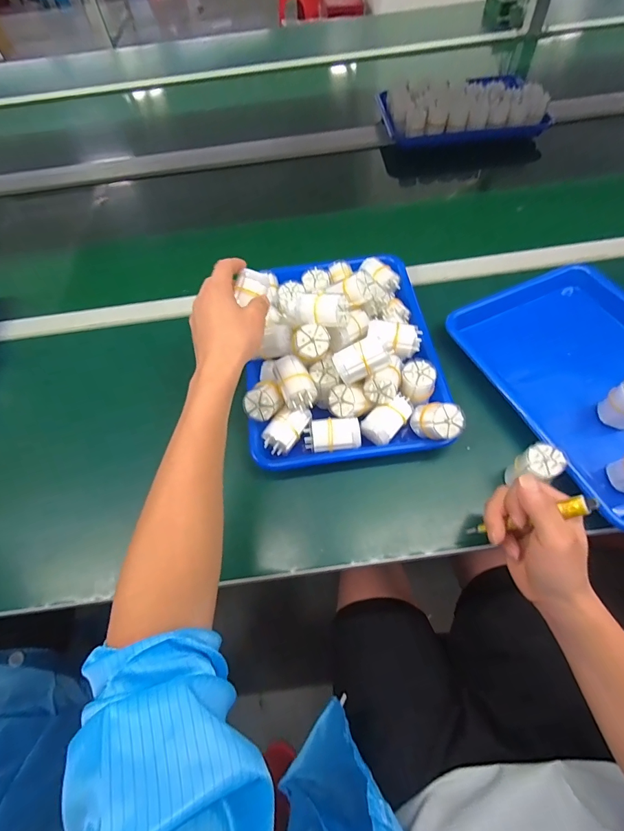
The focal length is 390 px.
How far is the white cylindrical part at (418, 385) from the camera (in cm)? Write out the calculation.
Opposite edges: (415, 359), (415, 406)
Real size: about 5.7 cm
Apparent size = 406 - 359 = 47 px
Depth = focal length * real size / apparent size = 390 * 5.7 / 47 = 47.3 cm
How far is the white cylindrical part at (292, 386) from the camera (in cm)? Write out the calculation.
Opposite edges: (284, 356), (306, 409)
Real size: about 6.7 cm
Apparent size = sqrt((306 - 284)^2 + (409 - 356)^2) = 57 px
Depth = focal length * real size / apparent size = 390 * 6.7 / 57 = 45.8 cm
